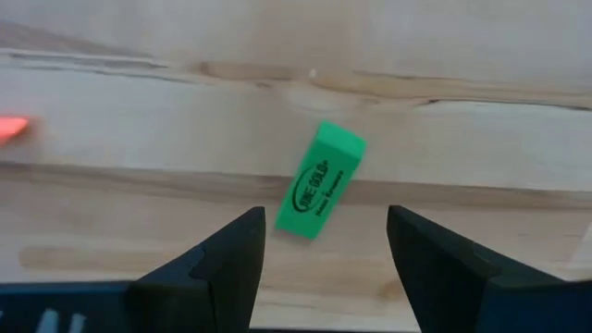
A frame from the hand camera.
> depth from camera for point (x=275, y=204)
5.1 inches.
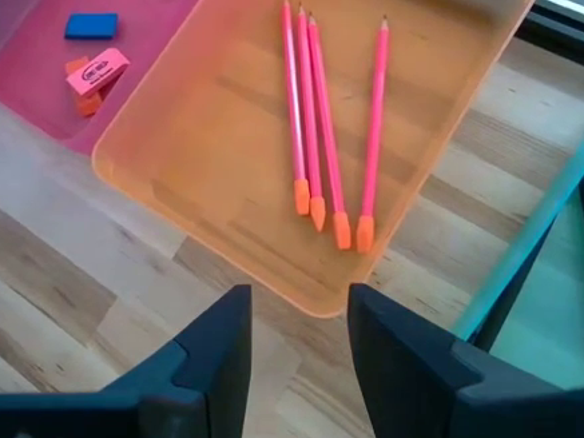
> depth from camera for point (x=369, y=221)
12.0 inches.
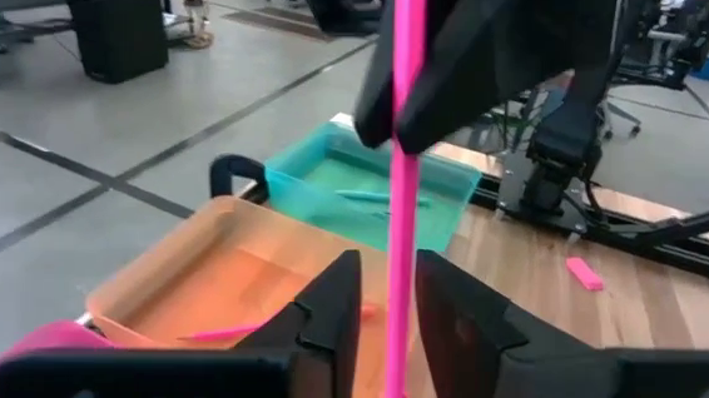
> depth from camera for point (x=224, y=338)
15.1 inches.
